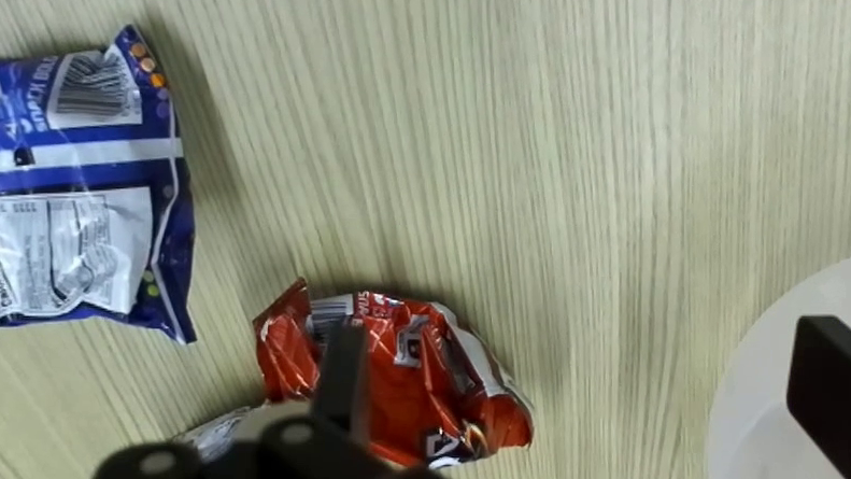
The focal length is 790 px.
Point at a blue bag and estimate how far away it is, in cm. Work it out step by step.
Location: (22, 146)
Opposite edges: (10, 61), (37, 321)
Size in the image = √((37 − 10)² + (321 − 61)²) = 261 px
Real size ≈ 10.4 cm
Depth = focal length × real size ÷ size in the image = 790 × 10.4 ÷ 261 = 31.5 cm
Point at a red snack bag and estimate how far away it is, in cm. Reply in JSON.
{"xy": [448, 405], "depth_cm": 33.2}
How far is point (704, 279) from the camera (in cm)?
37.9
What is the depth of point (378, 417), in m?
0.354
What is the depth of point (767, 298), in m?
0.385
